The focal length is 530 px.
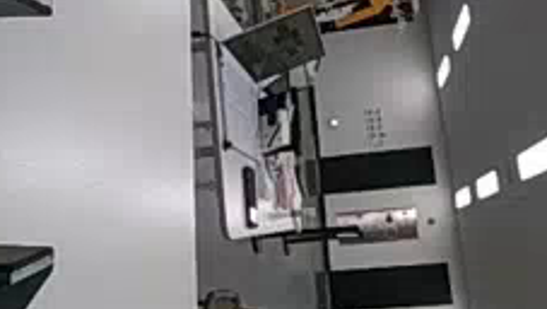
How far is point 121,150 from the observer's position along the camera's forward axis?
0.48 m

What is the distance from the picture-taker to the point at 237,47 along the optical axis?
1274 mm

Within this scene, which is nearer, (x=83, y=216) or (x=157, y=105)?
(x=83, y=216)

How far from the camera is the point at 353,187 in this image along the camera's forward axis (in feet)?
26.13

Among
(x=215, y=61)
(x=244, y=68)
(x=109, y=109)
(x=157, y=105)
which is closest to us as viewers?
(x=109, y=109)

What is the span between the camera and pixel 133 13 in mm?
524

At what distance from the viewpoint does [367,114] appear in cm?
786.7

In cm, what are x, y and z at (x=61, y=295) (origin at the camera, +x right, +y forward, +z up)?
(-15.0, 37.5, -10.0)

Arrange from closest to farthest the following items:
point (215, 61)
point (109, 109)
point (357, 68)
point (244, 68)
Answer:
point (109, 109)
point (215, 61)
point (244, 68)
point (357, 68)

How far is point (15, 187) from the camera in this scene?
0.34m

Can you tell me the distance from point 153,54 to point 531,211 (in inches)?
221.34

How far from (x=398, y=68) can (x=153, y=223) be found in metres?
7.63

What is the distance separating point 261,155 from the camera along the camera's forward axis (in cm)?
152.5

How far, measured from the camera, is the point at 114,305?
1.437ft

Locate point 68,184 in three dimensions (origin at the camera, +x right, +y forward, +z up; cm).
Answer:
(-15.4, 39.5, -2.2)

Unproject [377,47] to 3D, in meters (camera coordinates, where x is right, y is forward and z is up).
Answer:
(1.551, 7.762, 1.612)

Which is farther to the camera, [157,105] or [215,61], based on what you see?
[215,61]

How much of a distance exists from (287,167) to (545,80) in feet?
12.65

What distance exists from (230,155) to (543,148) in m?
4.48

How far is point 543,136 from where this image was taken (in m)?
4.84

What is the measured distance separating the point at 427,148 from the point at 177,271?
7.69 meters

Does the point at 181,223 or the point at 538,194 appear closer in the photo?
the point at 181,223

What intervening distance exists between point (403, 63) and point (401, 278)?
3343 millimetres
